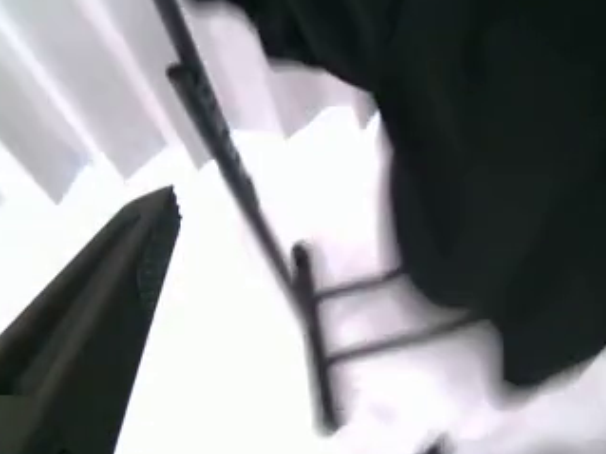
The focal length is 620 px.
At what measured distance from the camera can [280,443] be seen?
1159 mm

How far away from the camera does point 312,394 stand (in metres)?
1.19

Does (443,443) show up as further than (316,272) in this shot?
No

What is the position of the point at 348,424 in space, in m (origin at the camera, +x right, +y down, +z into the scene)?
(0.088, 0.369, 1.149)

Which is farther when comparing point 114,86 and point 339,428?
point 114,86

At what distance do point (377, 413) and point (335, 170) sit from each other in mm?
566

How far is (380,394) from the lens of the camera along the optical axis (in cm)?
116.7

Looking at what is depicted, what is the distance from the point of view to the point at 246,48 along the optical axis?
56.07 inches

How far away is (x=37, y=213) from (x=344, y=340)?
78.7cm

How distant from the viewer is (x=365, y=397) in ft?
3.83

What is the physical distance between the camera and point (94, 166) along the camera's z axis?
60.66 inches

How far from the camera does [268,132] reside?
1518mm

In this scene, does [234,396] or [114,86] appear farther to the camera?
[114,86]

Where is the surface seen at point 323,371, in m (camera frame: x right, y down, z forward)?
(0.044, 0.279, 1.195)

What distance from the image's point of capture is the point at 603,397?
108.7 cm

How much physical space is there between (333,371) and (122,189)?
677 mm

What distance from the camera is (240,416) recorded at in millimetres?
1198

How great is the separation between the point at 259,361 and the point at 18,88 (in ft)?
2.60

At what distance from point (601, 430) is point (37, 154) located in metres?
1.39

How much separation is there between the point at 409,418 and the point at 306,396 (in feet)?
0.66

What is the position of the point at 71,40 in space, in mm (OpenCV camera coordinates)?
(-475, -387, 1324)
